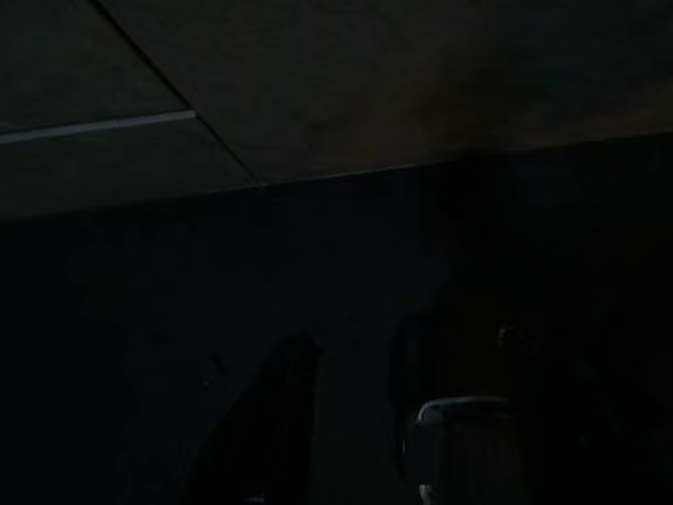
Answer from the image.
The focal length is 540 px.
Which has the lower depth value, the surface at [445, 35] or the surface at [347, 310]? The surface at [445, 35]
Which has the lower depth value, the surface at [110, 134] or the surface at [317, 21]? The surface at [317, 21]
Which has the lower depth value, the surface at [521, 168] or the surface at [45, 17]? The surface at [45, 17]
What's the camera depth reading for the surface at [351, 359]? 65.7 centimetres
